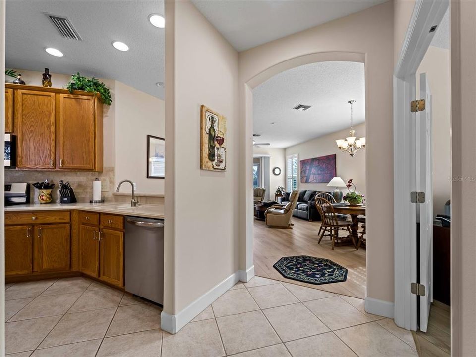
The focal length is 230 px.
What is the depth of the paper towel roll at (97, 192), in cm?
319.3
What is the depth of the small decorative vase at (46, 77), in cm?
312.3
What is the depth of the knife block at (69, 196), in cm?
317.4
